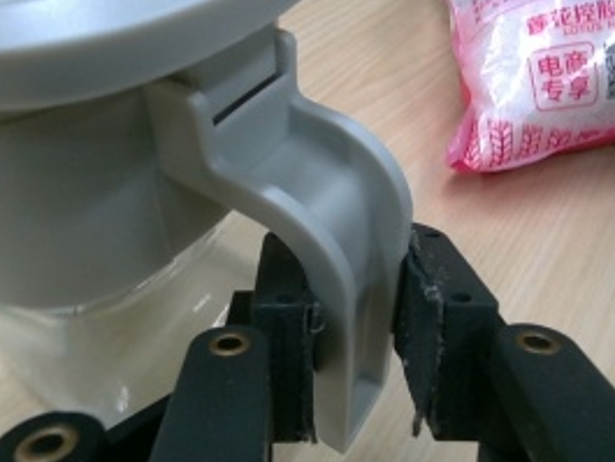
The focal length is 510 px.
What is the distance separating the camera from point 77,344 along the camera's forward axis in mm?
140

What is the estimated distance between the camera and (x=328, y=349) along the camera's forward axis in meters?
0.08

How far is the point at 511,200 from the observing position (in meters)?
0.20

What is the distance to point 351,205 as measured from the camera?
0.267ft

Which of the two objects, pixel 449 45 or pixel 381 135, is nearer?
pixel 381 135

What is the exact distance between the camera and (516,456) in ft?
0.21

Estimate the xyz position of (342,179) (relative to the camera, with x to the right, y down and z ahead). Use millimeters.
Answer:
(6, -8, 82)

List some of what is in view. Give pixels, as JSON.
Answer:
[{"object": "grey lid", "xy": [54, 5]}]

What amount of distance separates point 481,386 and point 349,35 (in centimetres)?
25.8

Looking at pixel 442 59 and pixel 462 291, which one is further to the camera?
pixel 442 59

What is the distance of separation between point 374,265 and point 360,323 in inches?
0.42

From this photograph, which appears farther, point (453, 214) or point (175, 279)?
point (453, 214)

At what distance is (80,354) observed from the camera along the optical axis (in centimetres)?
13.8

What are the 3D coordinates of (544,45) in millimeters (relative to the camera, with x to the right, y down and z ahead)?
(92, -72, 193)

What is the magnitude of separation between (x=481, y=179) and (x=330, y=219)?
0.490 feet

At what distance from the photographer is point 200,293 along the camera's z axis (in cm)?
16.1

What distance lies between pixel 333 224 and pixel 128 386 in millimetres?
84

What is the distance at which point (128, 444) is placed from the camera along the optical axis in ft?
0.20
